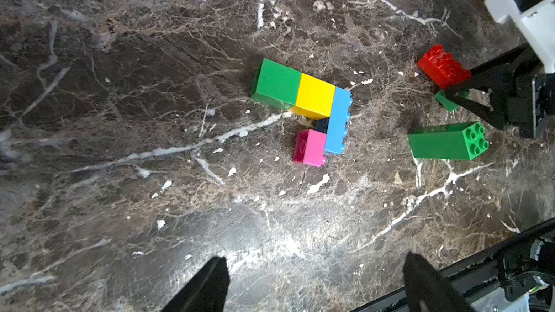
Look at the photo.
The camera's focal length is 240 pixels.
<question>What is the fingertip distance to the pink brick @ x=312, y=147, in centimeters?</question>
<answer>14.0 cm.</answer>
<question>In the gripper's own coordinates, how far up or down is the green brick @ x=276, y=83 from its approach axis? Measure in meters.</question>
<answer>0.024 m up.</answer>
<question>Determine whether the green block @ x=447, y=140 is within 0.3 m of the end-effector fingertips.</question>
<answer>Yep.</answer>
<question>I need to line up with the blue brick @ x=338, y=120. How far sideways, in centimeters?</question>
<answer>2.7 cm right.</answer>
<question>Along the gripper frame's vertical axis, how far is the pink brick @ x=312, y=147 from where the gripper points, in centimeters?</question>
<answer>3.0 cm down.</answer>
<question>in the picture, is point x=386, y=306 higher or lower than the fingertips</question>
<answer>Lower.</answer>
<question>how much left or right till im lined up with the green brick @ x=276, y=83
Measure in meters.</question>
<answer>0.033 m left.</answer>
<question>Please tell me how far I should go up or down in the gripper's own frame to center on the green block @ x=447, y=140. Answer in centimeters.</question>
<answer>4.4 cm down.</answer>
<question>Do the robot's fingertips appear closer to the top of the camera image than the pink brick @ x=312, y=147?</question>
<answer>Nope.</answer>
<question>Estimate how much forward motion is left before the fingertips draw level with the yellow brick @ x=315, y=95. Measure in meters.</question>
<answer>0.162 m.</answer>
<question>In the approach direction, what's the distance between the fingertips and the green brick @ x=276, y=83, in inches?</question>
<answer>6.0 in.</answer>
